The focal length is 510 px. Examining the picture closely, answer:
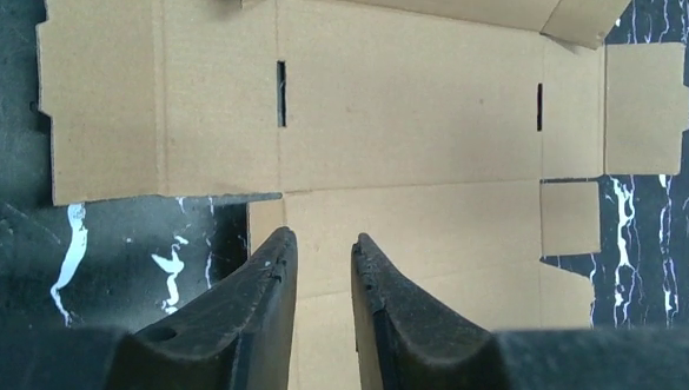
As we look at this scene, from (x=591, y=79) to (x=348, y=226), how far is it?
0.703ft

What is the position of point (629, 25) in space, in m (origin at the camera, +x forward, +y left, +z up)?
(0.376, -0.210, 0.125)

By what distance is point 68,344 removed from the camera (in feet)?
0.107

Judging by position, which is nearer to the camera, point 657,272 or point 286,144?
point 286,144

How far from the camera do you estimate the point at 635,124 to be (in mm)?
356

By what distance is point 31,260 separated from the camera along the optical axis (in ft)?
0.600

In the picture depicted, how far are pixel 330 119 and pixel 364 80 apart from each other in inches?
1.10

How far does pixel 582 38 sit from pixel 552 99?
0.140ft

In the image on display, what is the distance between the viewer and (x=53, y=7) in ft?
0.568

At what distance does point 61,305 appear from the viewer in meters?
0.188

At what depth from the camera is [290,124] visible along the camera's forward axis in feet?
0.768

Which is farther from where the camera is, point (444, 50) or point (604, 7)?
point (604, 7)

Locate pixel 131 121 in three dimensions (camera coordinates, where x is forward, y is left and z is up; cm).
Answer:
(19.7, 8.4, 2.9)

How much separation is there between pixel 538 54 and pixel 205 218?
0.757ft

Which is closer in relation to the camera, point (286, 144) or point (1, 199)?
point (1, 199)

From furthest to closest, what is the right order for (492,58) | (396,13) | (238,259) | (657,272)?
(657,272) → (492,58) → (396,13) → (238,259)

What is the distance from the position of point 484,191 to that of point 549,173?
0.058m

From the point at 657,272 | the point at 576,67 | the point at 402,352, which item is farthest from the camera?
the point at 657,272

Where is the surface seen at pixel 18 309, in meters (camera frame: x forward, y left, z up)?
(0.181, 0.118, -0.041)

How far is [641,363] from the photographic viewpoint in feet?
0.108

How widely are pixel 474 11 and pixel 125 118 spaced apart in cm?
19.4

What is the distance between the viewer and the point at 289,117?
0.766 ft

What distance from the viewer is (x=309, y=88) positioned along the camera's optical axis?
0.238 meters
